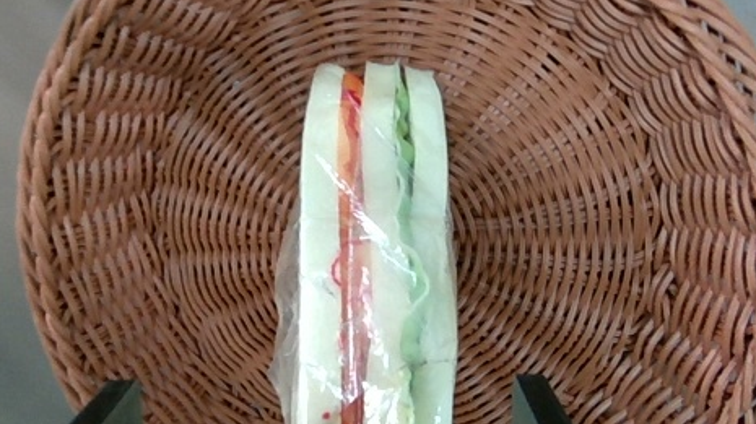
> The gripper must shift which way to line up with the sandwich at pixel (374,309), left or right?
right
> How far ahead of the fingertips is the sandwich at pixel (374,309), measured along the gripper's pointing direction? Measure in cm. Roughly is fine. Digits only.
2
